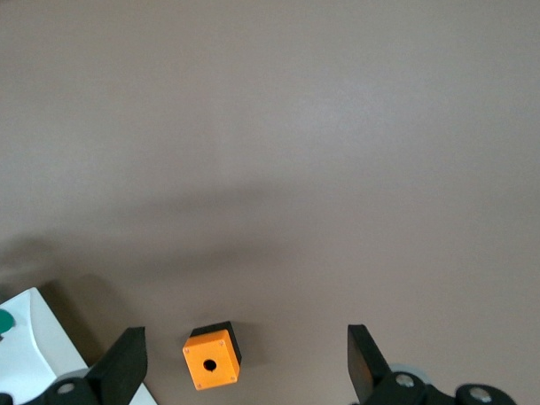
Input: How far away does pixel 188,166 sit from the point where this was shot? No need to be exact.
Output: Around 22 inches
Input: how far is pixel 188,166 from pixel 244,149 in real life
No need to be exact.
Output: Around 4 inches
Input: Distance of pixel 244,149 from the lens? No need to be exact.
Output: Around 22 inches
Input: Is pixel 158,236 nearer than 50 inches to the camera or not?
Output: Yes
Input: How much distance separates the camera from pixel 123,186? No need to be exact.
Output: Around 23 inches
